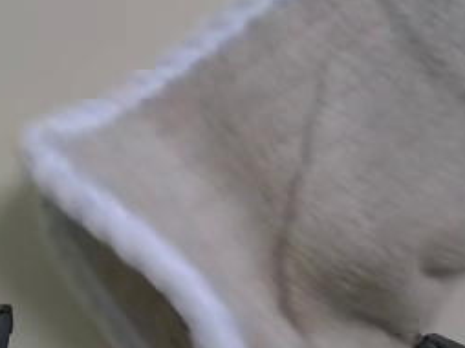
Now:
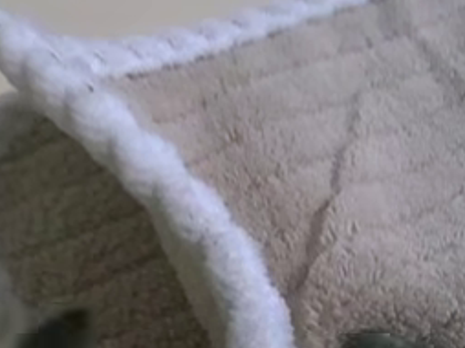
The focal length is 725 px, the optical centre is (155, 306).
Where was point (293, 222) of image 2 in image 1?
[276, 193]
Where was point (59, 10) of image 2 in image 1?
[88, 37]
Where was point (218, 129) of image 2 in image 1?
[216, 124]
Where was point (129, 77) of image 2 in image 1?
[142, 103]
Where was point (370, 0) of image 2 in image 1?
out of view
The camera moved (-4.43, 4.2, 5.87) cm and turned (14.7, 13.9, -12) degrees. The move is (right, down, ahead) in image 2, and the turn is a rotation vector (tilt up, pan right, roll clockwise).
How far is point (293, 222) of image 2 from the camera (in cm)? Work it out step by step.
Match in image 1: (276, 193)
Lens distortion: small
Corrected for the turn = (276, 193) rotated by (-14.7, -13.9, 12) degrees = (100, 389)
Shift in x = 100 - 293 = -193 px
Pixels from centre = 100 - 155 = -55 px
Depth = (focal length * move right - pixels from centre * move ahead) / shift = (725 * (-4.43) - (-55) * 5.87) / (-193) = (-3211.75 - (-322.85)) / (-193) = -2888.9 / (-193) = 15.0 cm
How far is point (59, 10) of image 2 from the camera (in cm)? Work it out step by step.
Match in image 1: (88, 37)
Lens distortion: small
Corrected for the turn = (88, 37) rotated by (-14.7, -13.9, 12) degrees = (-48, 201)
Shift in y = 201 - 10 = 191 px
Pixels from centre = 201 - 306 = -105 px
Depth = (focal length * move down - pixels from centre * move ahead) / shift = (725 * 4.2 - (-105) * 5.87) / 191 = (3045 - (-616.35)) / 191 = 3661.35 / 191 = 19.2 cm
